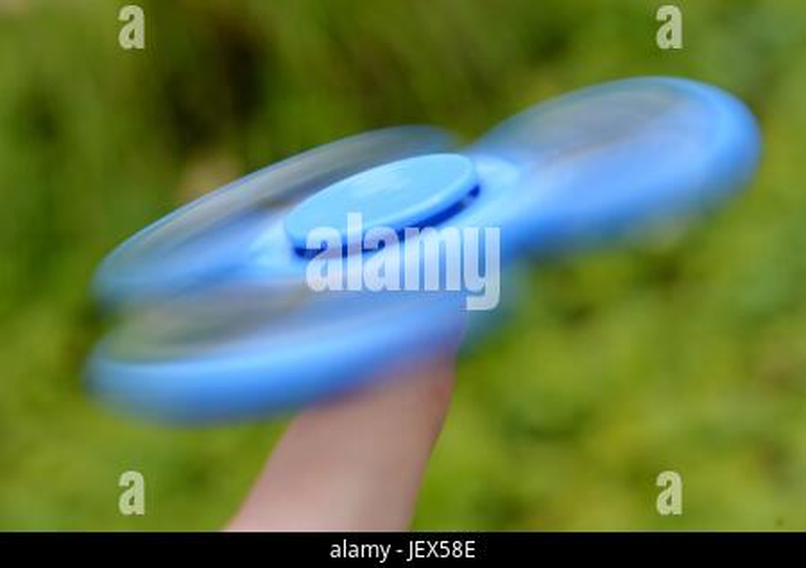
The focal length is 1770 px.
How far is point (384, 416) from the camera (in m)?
0.189
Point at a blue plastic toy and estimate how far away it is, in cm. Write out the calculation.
Position in the image: (400, 190)
Opposite edges: (88, 368), (744, 110)
Apparent size = √((744 - 88)² + (368 - 110)²) = 705 px
Physical size ≈ 7.4 cm
Depth = focal length × physical size / apparent size = 1770 × 7.4 / 705 = 18.6 cm
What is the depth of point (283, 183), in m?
0.222
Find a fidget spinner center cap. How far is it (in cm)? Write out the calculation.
Position in the image: (384, 199)
Opposite edges: (285, 230), (475, 172)
Apparent size = √((475 - 285)² + (230 - 172)²) = 199 px
Physical size ≈ 2.2 cm
Depth = focal length × physical size / apparent size = 1770 × 2.2 / 199 = 19.6 cm
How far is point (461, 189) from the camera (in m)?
0.189
